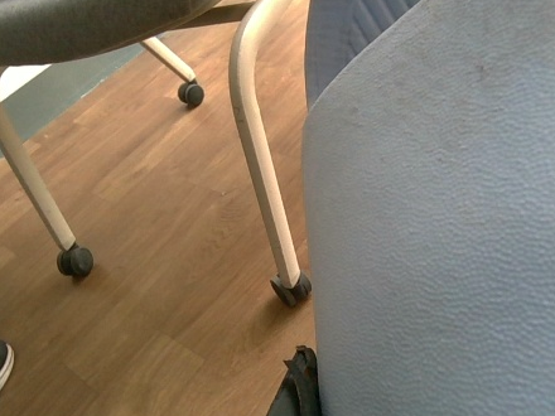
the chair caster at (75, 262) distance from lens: 89 cm
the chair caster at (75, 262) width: 6 cm
